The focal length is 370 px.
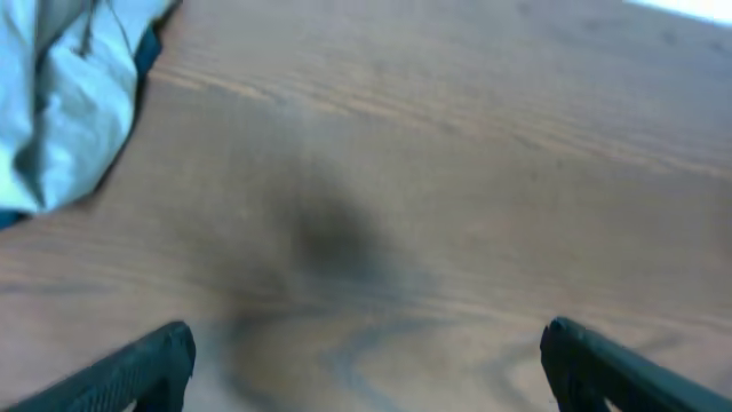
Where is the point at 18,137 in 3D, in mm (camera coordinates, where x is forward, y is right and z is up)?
(227, -216, 43)

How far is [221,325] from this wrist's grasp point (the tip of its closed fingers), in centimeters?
18.2

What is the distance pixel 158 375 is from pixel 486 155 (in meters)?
0.34

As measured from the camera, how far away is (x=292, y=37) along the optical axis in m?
0.38

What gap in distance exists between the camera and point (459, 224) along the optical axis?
31.8cm

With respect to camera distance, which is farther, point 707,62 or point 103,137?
point 707,62

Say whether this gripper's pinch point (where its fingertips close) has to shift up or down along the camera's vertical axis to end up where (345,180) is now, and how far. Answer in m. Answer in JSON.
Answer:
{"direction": "up", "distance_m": 0.057}

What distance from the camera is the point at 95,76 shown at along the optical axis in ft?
0.91

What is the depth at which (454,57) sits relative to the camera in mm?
422

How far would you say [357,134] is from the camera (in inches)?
13.42

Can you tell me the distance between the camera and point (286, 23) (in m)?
0.39

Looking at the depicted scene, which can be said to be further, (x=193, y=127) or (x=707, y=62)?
(x=707, y=62)

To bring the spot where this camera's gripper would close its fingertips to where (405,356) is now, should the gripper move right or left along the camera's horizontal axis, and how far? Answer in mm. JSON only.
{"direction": "right", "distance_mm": 27}

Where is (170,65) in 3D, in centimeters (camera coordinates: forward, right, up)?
(33.5, -17.9, 12.9)

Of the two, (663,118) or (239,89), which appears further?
(663,118)

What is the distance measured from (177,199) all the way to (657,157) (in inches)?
19.37

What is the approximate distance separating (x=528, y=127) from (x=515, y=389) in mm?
260

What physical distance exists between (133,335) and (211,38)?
0.28 m

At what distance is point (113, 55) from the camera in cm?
29.4

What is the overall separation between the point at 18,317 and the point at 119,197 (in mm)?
92

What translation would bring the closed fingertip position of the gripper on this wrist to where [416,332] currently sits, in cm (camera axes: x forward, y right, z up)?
(17.3, 3.6, -5.6)

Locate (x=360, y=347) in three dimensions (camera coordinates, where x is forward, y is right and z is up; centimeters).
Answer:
(25.6, -0.5, -9.6)

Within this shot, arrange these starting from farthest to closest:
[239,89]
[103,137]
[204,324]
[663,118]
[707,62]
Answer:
[707,62] > [663,118] > [239,89] > [103,137] > [204,324]

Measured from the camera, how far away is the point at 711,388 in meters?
0.30

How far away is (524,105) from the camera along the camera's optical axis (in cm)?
40.8

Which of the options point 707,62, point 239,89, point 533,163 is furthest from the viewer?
point 707,62

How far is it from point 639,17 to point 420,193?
0.52m
